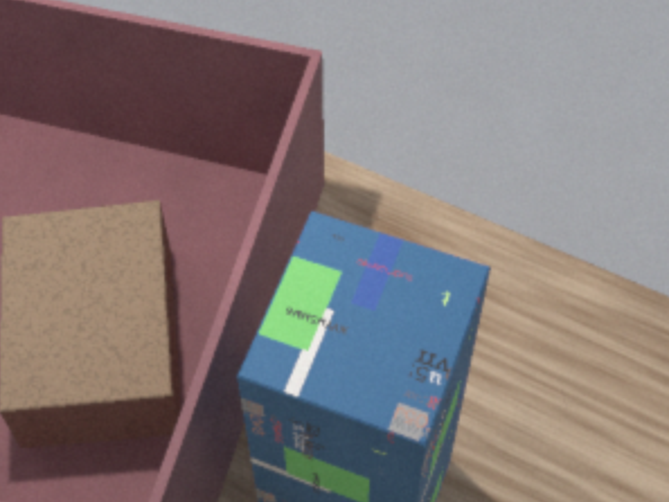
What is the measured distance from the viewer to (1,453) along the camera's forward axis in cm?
63.4

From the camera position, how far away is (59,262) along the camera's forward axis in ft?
2.072

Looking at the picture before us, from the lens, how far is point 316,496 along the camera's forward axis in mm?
526

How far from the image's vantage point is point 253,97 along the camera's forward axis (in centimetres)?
65.5

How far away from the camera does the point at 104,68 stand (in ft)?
2.191

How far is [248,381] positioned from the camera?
446 mm

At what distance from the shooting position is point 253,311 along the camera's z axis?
0.600 metres
